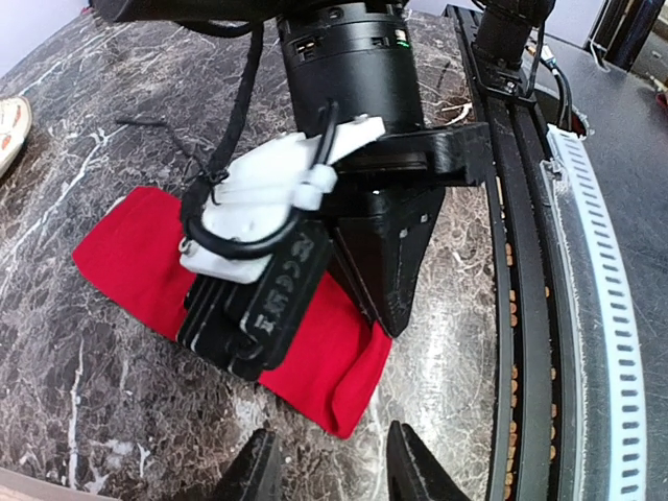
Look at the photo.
Question: If a push sent the red sock @ <328, 376> sliding toward the white perforated strip @ <622, 347>, which direction would it head from the camera's viewpoint, right or left?
Options: left | right
Answer: right

Question: If the white perforated strip @ <622, 347> were slid left in the camera's view with the gripper held still, would the two get closer?
Options: no | yes
Answer: yes

